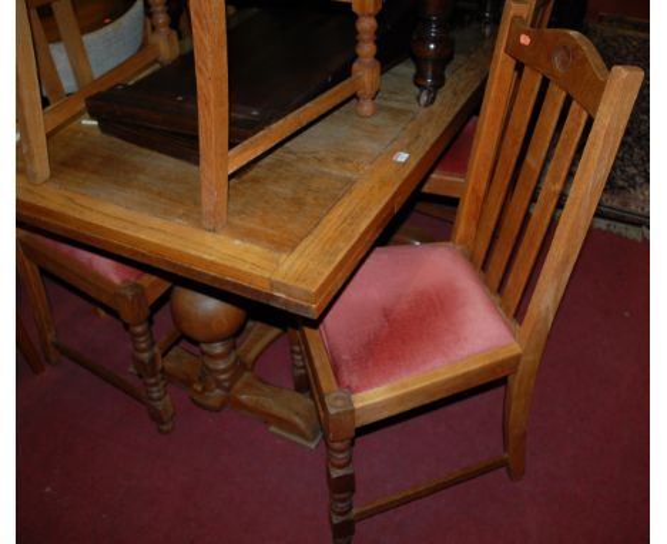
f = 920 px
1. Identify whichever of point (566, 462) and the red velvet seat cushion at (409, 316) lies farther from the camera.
point (566, 462)
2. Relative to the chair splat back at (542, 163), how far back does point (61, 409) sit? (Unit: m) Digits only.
0.63
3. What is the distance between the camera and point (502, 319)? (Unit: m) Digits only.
1.98
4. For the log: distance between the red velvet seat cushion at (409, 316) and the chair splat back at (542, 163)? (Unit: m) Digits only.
0.43
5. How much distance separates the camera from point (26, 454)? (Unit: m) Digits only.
2.37
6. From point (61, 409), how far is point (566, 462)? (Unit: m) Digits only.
1.34
